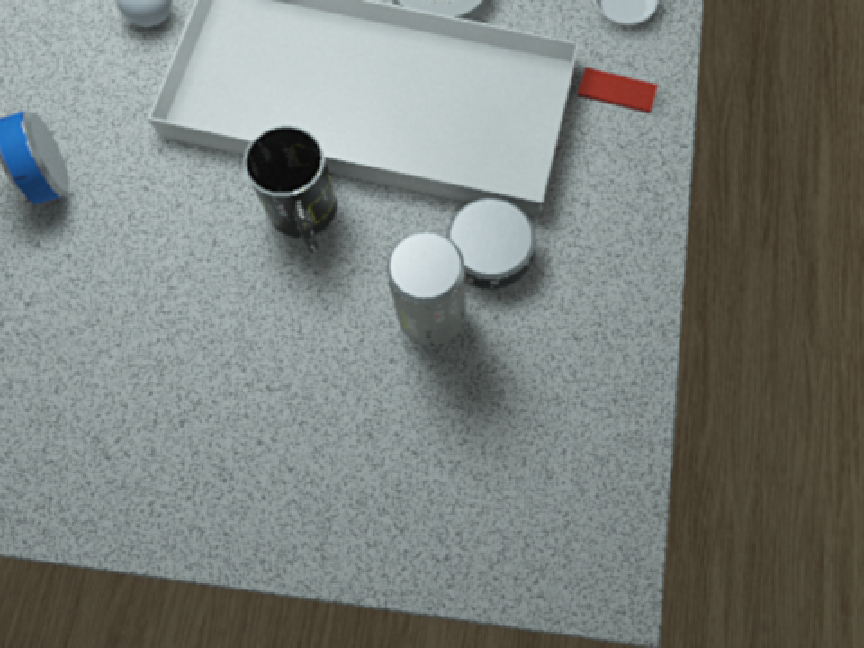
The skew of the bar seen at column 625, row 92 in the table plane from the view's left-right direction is 16 deg.
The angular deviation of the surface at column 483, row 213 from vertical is 90 deg.
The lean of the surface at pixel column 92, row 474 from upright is 90 deg.
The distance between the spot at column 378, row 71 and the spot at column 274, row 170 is 6.5 in.
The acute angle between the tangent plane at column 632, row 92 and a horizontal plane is 0 deg.
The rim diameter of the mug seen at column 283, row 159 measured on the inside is 2.7 in.
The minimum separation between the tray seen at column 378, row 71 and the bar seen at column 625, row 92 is 0.4 in.
